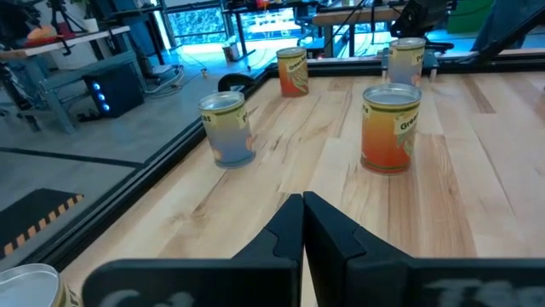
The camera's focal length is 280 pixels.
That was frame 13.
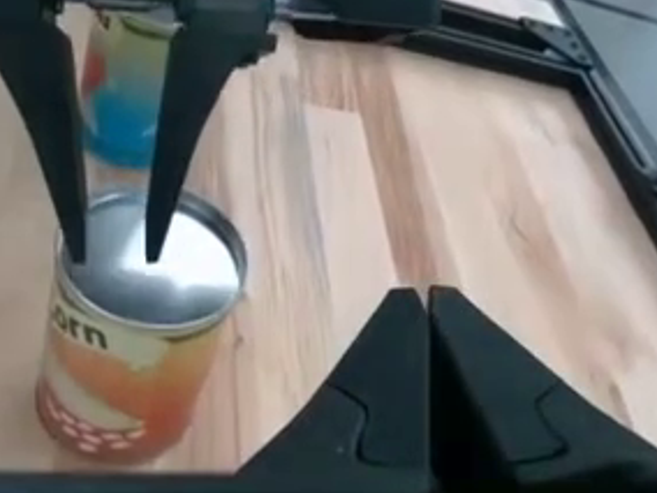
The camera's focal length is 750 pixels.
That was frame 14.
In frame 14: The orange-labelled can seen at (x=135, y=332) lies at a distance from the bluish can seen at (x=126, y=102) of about 18 centimeters.
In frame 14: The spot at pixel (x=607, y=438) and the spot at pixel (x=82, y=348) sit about 22 centimeters from each other.
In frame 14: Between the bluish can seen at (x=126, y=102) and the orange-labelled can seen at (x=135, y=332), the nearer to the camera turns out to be the orange-labelled can.
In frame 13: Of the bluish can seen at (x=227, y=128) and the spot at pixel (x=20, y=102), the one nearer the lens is the bluish can seen at (x=227, y=128).
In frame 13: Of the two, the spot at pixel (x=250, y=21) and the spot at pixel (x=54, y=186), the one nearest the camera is the spot at pixel (x=54, y=186).
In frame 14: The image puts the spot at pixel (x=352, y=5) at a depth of 21 centimeters.
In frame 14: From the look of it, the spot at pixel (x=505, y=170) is 55 centimeters from the camera.
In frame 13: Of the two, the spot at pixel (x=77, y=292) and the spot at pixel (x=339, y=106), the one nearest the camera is the spot at pixel (x=77, y=292).
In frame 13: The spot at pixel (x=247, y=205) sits 34 centimeters from the camera.
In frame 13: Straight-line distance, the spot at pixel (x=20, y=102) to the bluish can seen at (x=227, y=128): 390 centimeters.
